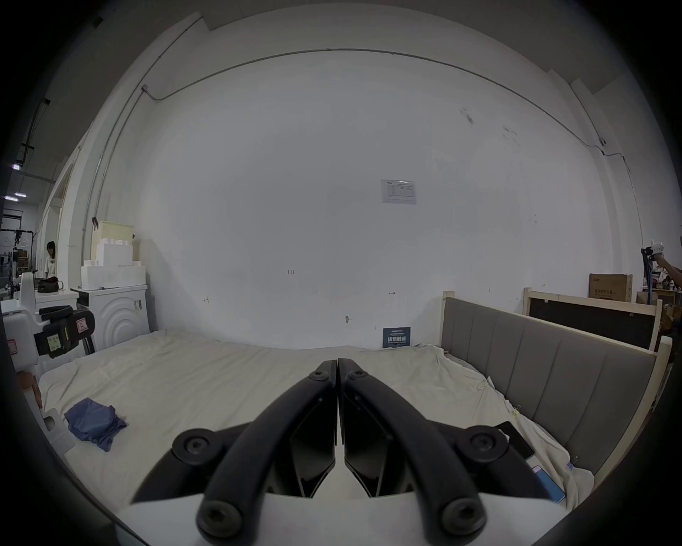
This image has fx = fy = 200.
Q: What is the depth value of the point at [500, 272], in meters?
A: approx. 1.160 meters
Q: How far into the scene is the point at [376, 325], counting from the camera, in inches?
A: approx. 46.6 inches
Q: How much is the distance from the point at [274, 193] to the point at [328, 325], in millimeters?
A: approx. 894 millimeters
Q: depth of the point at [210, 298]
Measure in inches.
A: approx. 47.1 inches
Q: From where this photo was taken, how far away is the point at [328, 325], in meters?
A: approx. 1.186 meters
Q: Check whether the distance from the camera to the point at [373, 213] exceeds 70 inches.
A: nope
